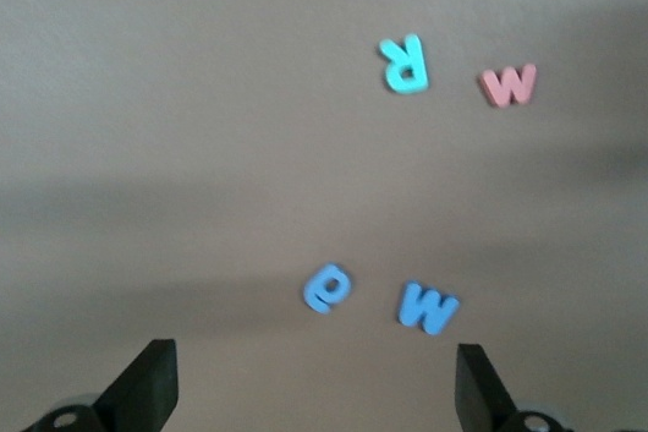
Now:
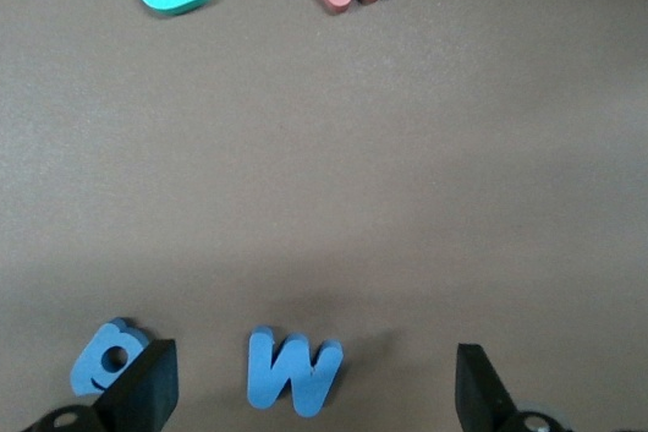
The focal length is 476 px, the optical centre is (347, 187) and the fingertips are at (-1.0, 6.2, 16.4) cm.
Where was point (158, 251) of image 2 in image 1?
[366, 227]
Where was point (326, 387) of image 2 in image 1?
[445, 320]
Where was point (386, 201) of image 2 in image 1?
[502, 221]
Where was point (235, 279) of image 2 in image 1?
[405, 251]
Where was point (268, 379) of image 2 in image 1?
[412, 309]
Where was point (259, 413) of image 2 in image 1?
[404, 327]
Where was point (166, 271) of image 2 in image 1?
[369, 239]
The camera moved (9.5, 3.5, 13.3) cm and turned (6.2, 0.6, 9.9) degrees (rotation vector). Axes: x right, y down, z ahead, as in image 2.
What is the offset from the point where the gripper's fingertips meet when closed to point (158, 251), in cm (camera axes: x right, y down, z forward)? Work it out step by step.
In image 1: (366, 227)
Lens distortion: small
With the camera's turn undone = (366, 227) rotated by (-6.2, -0.6, -9.9) degrees = (372, 276)
Parallax in x = 372 - 158 = 214 px
Pixels from centre = 372 - 347 = 25 px
Depth = (focal length * move right - pixels from centre * move ahead) / parallax = (476 * 9.5 - 25 * 13.3) / 214 = (4522 - 332.5) / 214 = 4189.5 / 214 = 19.6 cm
Right of the camera = (x - centre x) * depth / focal length = (158 - 347) * 19.6 / 476 = -7.8 cm
Down from the camera = (y - centre y) * depth / focal length = (251 - 187) * 19.6 / 476 = 2.6 cm
From the fingertips = (right, down, depth) - fingertips = (-7.8, 2.6, 19.6) - (-1.0, 6.2, 16.4) = (-6.8, -3.6, 3.2) cm
If I closed now, would that point be between the fingertips? no
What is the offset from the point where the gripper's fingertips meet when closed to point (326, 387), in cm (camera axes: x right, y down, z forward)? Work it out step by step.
In image 1: (445, 320)
Lens distortion: small
With the camera's turn undone = (445, 320) rotated by (-6.2, -0.6, -9.9) degrees = (470, 357)
Parallax in x = 470 - 326 = 144 px
Pixels from centre = 470 - 347 = 123 px
Depth = (focal length * move right - pixels from centre * move ahead) / parallax = (476 * 9.5 - 123 * 13.3) / 144 = (4522 - 1635.9) / 144 = 2886.1 / 144 = 20.0 cm
Right of the camera = (x - centre x) * depth / focal length = (326 - 347) * 20.0 / 476 = -0.9 cm
Down from the camera = (y - centre y) * depth / focal length = (387 - 187) * 20.0 / 476 = 8.4 cm
From the fingertips = (right, down, depth) - fingertips = (-0.9, 8.4, 20.0) - (-1.0, 6.2, 16.4) = (0.1, 2.2, 3.6) cm
If I closed now, would that point be between the fingertips? no
